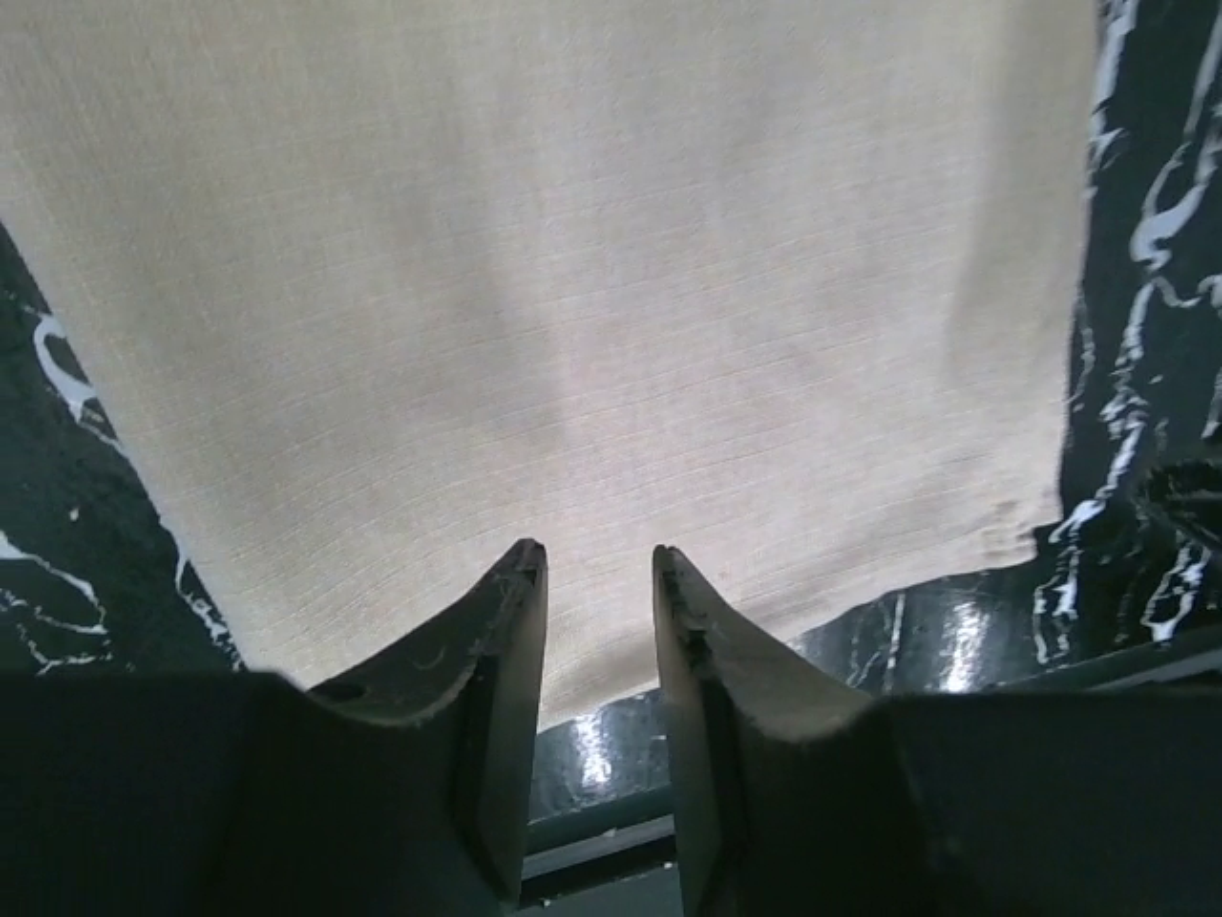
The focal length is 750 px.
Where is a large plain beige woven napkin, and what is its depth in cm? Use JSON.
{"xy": [426, 281], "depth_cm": 17.2}
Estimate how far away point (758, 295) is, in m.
0.197
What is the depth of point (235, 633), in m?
0.199
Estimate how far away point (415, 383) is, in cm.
18.2
